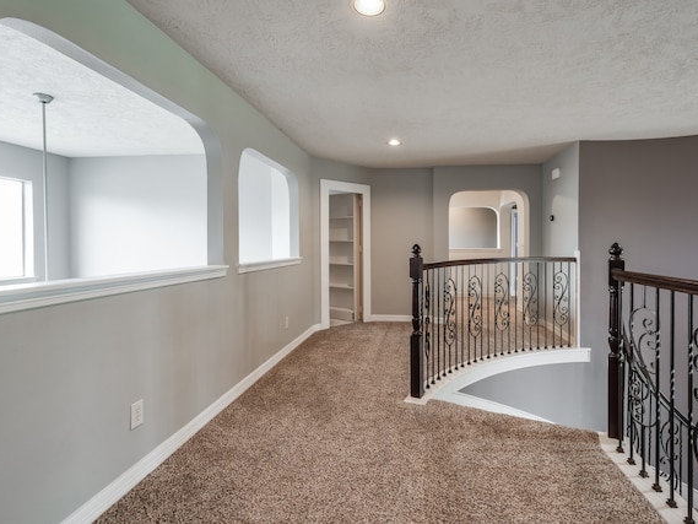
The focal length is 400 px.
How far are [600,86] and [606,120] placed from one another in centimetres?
96

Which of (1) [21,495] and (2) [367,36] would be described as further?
(2) [367,36]

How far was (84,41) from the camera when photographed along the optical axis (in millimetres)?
1614

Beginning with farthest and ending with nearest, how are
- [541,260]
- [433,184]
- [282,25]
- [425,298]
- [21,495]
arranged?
[433,184]
[541,260]
[425,298]
[282,25]
[21,495]

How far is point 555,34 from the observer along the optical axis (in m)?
2.12

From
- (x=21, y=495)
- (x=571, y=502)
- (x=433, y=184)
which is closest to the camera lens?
(x=21, y=495)

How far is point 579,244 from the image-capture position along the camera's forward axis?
4.34m

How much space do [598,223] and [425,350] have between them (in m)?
2.60

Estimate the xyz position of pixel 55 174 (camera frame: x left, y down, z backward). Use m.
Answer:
(3.78, -1.13, -5.21)

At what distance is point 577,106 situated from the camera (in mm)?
3222

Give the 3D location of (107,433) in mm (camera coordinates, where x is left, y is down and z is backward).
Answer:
(1069, 760, -1782)

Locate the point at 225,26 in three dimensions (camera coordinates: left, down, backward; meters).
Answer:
(0.64, -1.21, -2.05)

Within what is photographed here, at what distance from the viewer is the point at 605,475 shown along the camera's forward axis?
6.20ft

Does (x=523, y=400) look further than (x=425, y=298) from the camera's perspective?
Yes

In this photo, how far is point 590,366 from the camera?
14.2 ft

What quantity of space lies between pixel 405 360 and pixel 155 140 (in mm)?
3674

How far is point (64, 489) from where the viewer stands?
1.56 meters

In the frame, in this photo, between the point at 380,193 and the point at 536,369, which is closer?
the point at 536,369

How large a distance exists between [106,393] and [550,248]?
5211 millimetres

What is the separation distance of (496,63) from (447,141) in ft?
6.29

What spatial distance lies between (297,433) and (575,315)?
351cm

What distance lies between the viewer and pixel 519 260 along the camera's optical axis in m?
4.07

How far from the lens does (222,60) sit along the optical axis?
7.99 ft
